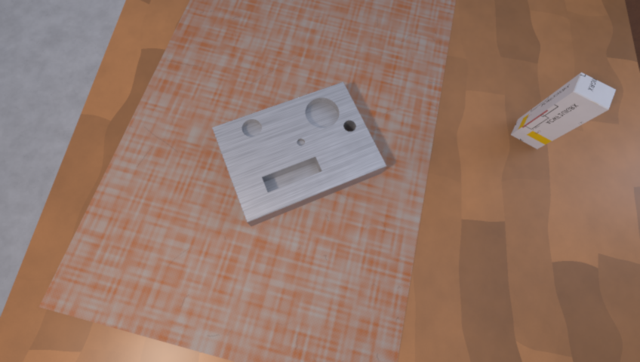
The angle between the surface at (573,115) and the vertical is 0 degrees.
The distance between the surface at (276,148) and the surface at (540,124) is 28.7 centimetres.
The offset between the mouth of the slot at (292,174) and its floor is 1.8 centimetres.
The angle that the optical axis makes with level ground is 73 degrees.
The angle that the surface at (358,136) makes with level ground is 0 degrees.
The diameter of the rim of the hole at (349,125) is 1.4 centimetres.
